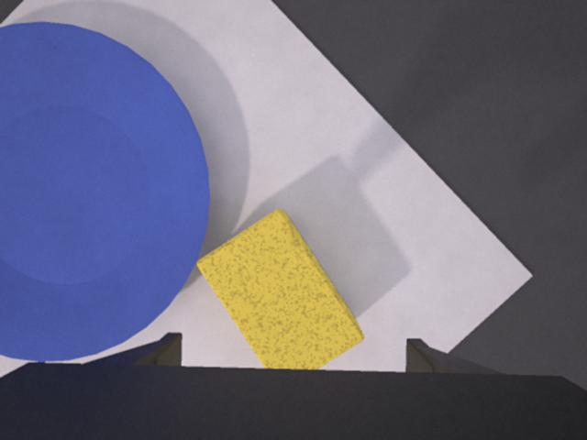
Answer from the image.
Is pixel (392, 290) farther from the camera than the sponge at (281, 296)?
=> Yes.
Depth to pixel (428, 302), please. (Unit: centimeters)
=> 22.6 cm.
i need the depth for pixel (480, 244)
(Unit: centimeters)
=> 22.4 cm.
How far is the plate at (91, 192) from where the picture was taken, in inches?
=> 8.9 in.
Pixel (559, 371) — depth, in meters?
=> 0.227 m.
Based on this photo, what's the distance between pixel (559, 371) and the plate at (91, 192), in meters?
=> 0.354 m.
